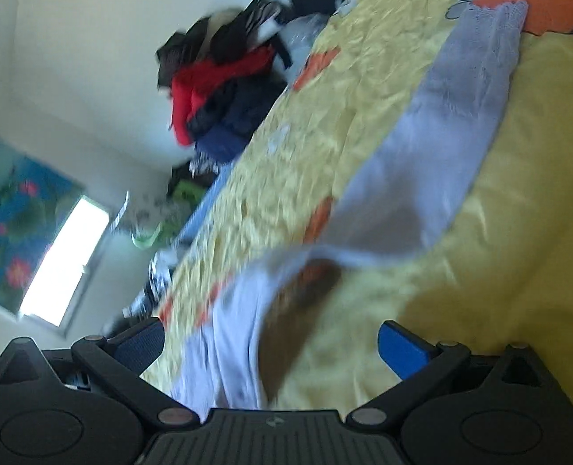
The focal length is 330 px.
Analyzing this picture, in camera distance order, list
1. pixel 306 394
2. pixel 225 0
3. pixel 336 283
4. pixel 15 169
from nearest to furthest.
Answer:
pixel 306 394 → pixel 336 283 → pixel 225 0 → pixel 15 169

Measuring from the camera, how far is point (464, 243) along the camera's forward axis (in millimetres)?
104

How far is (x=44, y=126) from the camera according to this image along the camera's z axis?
239.3 centimetres

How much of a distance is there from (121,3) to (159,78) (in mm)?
825

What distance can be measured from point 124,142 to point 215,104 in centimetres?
168.9

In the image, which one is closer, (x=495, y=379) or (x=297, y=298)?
(x=495, y=379)

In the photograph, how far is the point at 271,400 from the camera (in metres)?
0.159

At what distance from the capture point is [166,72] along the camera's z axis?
59.82 inches

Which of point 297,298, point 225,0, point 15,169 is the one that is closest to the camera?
point 297,298

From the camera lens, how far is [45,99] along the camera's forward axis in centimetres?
233.6

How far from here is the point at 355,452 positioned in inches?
1.79

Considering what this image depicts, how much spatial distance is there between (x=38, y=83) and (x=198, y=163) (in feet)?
7.150

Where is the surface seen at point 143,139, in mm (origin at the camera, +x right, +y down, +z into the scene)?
(-1232, -823, 2596)

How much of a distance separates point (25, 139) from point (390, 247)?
3.304 meters

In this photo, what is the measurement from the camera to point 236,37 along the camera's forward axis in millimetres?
1427

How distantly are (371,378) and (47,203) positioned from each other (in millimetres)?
2828

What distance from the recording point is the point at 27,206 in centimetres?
202.5

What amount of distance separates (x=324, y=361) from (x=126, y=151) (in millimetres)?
3110

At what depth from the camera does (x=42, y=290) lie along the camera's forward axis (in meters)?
1.891

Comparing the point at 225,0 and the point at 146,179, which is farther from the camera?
the point at 146,179

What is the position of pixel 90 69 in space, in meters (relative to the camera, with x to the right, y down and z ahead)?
(-1.562, -1.341, 2.073)

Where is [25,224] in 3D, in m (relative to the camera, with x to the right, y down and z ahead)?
(-2.014, -0.082, 1.964)

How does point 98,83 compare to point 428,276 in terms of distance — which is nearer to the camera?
point 428,276
